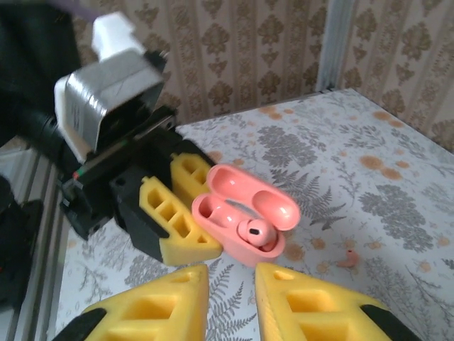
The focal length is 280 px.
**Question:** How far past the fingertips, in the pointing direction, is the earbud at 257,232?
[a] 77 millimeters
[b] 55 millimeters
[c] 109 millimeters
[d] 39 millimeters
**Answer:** [b] 55 millimeters

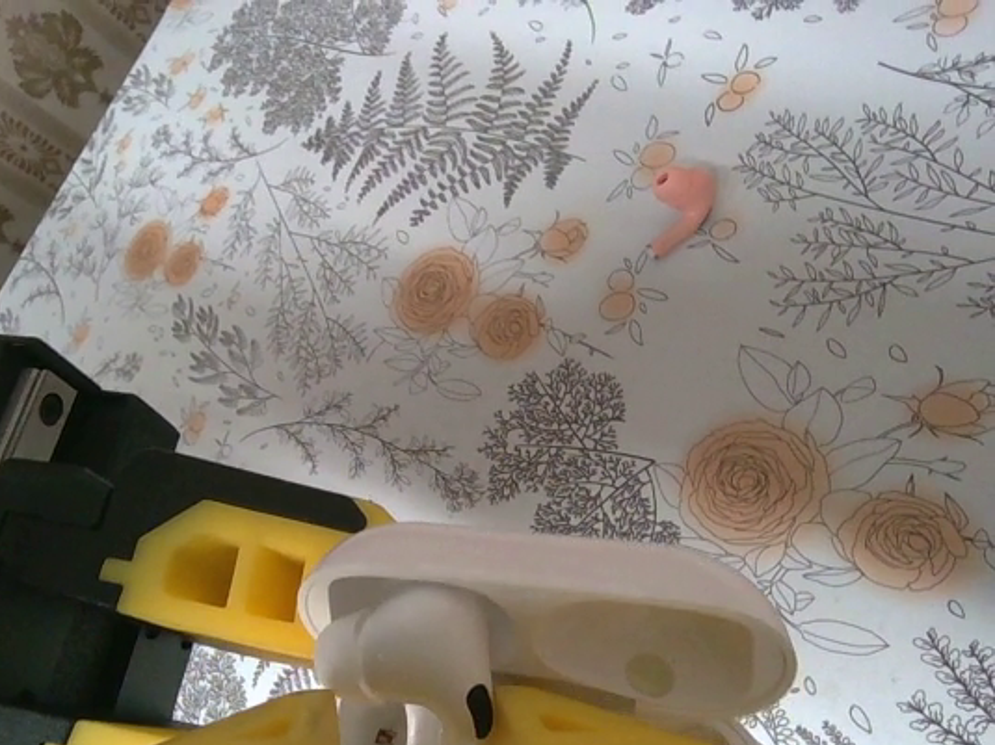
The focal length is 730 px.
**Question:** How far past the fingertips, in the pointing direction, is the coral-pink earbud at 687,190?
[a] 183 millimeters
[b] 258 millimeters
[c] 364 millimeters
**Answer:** [a] 183 millimeters

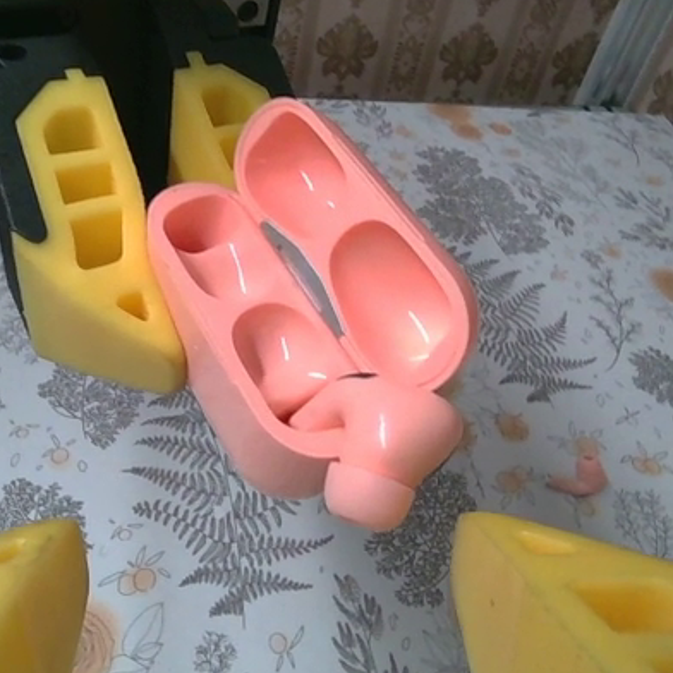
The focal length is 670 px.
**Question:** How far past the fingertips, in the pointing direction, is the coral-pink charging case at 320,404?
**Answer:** 19 millimeters

